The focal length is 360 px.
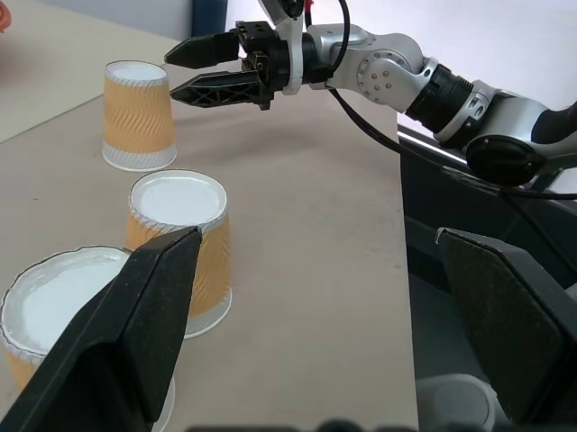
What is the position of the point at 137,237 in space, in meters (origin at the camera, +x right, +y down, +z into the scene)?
(-0.079, 0.011, 0.187)

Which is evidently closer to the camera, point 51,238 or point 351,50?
point 51,238

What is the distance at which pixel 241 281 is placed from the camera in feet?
0.842

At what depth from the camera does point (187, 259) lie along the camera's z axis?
9.1 cm

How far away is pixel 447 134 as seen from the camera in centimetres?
35.5

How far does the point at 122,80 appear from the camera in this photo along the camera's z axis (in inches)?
11.56

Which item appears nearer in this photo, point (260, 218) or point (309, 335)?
point (309, 335)

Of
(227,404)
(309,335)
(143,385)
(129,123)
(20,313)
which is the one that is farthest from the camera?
(129,123)

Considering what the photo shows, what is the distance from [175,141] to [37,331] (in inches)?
11.43

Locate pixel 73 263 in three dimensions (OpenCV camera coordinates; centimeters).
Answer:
(-9.0, 1.9, 14.7)

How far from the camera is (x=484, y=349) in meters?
0.079

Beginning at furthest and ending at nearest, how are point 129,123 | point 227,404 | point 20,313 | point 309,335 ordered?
point 129,123
point 309,335
point 227,404
point 20,313

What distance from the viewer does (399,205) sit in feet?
1.225

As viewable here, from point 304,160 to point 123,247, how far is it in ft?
0.737

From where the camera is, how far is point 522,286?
69 mm

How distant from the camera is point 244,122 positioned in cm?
45.6

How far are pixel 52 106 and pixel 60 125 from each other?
45mm

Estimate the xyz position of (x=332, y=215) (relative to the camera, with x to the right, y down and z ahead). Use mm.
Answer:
(42, -2, 341)

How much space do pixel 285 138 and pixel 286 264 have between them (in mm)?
215

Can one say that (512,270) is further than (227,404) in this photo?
No

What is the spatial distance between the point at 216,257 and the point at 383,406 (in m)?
0.130

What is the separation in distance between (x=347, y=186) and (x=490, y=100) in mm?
161

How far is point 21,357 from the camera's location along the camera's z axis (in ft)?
0.401
